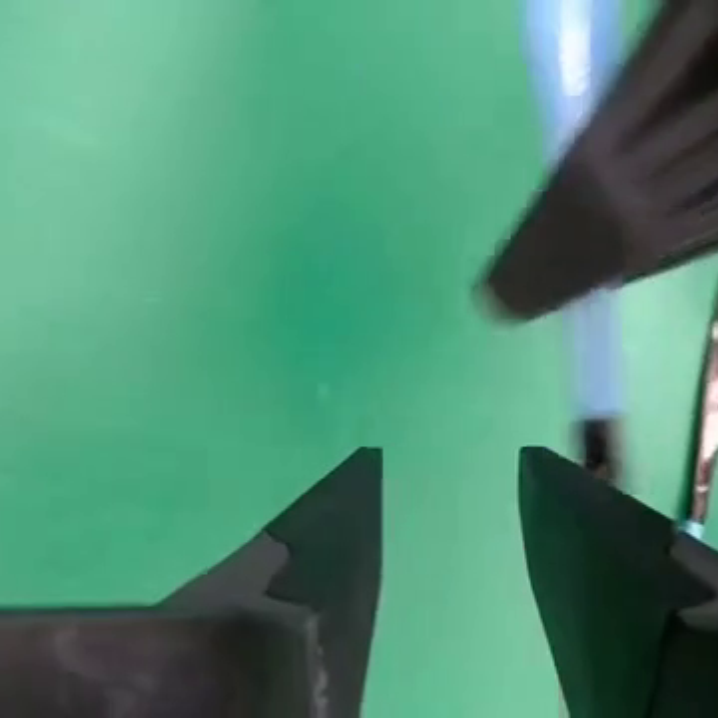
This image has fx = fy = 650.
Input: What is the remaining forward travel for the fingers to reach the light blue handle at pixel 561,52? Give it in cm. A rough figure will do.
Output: 22 cm.
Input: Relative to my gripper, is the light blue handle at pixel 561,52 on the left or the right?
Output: Right.
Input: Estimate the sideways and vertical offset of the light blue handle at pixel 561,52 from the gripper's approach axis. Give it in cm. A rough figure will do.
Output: Right: 6 cm and up: 9 cm.
